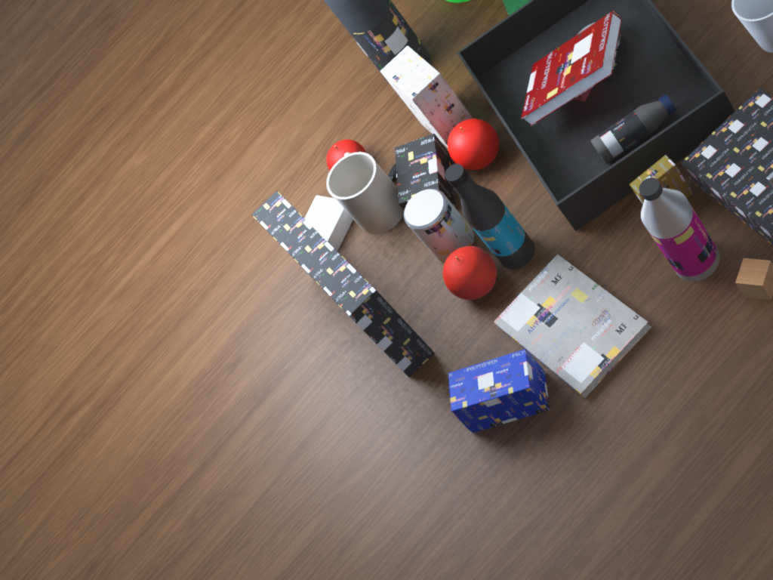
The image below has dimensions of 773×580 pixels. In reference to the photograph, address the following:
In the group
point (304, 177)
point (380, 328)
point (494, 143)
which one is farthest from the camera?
point (304, 177)

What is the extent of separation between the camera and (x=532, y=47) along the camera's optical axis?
2986 mm

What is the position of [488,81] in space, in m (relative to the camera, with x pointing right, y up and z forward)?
(0.170, 0.349, 2.994)

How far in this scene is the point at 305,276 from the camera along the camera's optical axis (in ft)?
9.74

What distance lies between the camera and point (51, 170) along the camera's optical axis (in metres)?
3.42

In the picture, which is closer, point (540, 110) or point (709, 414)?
point (709, 414)

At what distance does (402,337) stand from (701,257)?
0.47 metres

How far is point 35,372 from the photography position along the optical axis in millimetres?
3154

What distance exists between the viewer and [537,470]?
2565mm

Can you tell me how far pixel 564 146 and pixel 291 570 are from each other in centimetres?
79.4

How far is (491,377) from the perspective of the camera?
2.59 metres

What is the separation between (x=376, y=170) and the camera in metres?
2.86

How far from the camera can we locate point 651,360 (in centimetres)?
256.9

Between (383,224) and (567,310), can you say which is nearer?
(567,310)

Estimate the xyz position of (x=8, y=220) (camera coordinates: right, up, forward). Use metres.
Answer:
(-0.719, 0.131, 3.399)

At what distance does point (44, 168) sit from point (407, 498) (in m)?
1.18

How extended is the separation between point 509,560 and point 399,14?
989 millimetres

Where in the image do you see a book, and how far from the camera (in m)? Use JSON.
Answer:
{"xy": [572, 325], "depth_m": 2.645}

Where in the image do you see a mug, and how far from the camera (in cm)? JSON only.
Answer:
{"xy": [365, 192], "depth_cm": 285.6}
